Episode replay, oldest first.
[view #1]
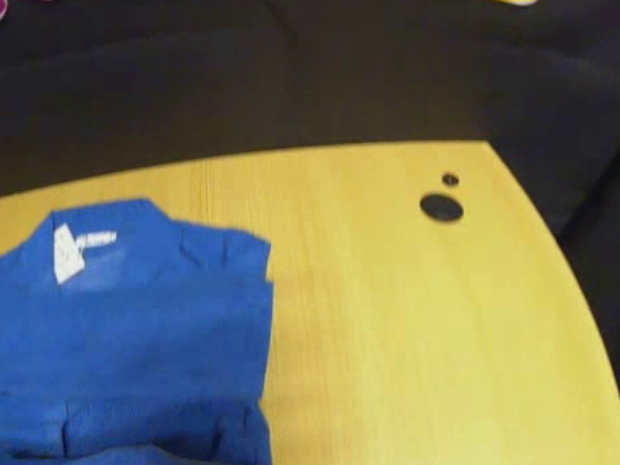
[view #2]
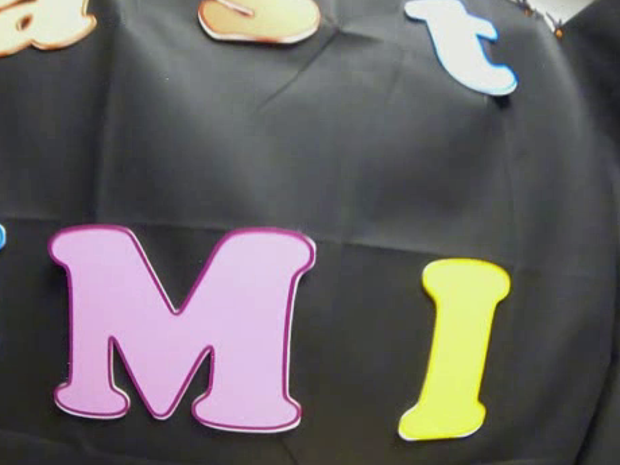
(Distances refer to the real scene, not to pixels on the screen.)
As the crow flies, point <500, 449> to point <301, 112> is 0.699 metres.
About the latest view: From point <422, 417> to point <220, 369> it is 0.326 metres.
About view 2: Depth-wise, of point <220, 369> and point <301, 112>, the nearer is point <220, 369>.
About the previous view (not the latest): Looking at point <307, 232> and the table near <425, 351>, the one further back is point <307, 232>.
